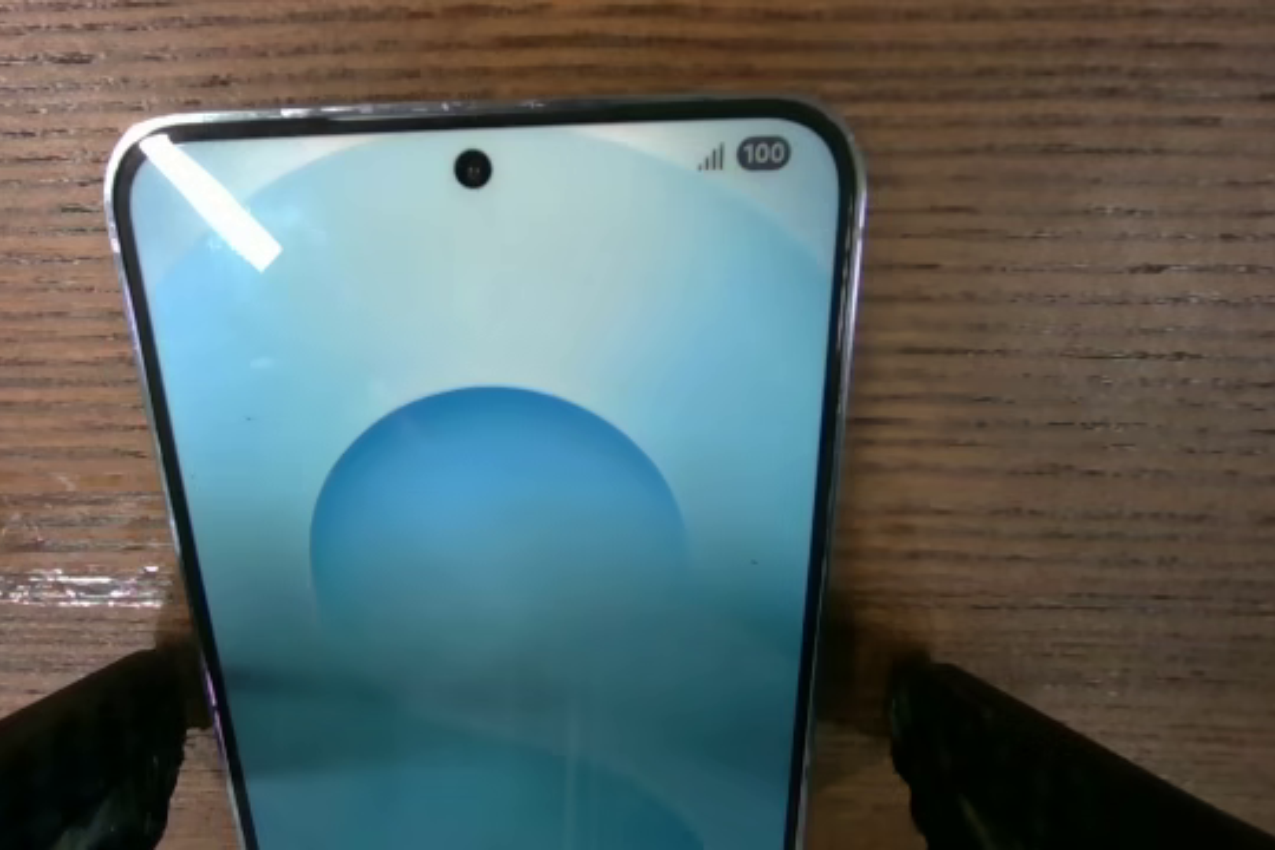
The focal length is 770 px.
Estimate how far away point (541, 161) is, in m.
0.073
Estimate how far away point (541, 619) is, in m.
0.089
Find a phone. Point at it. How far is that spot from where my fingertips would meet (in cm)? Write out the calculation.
Where the fingertips would meet: pixel (546, 698), depth ≈ 9.5 cm
Phone: pixel (492, 308), depth ≈ 7.7 cm
Ahead = object depth − fingertip depth = 7.7 − 9.5 = -1.8 cm
Right of the fingertips ≈ -0.5 cm
Down from the fingertips ≈ -4.6 cm
Straight-line distance = √(ahead² + right² + down²) = √((-1.8)² + (-0.5)² + (-4.6)²) = 5.0 cm
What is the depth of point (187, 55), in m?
0.077
